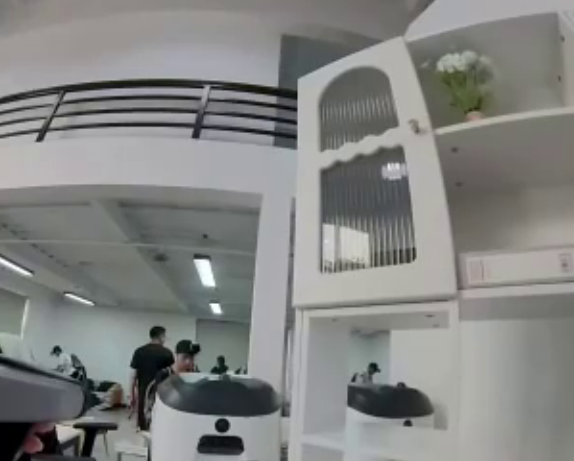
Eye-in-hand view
(1) What depth does the camera see the point at column 173, row 95 at?
Solution: 8.7 feet
(2) What depth does the camera see the point at column 125, row 131 at?
Solution: 8.0 feet
(3) What depth does the camera see the point at column 35, row 148 at?
Solution: 6.9 feet
